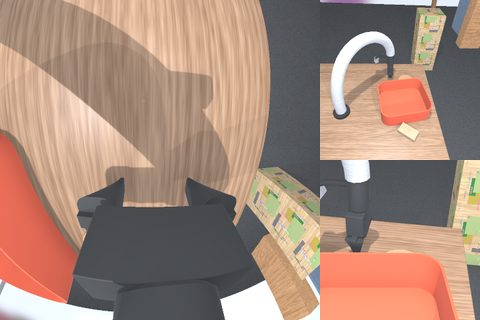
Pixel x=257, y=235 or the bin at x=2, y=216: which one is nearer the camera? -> the bin at x=2, y=216
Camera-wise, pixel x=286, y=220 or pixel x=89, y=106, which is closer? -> pixel x=89, y=106
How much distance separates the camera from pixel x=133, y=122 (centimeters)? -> 13.2 cm
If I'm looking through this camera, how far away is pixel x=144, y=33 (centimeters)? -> 10.0 cm
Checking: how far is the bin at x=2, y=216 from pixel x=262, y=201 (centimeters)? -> 122.7 cm
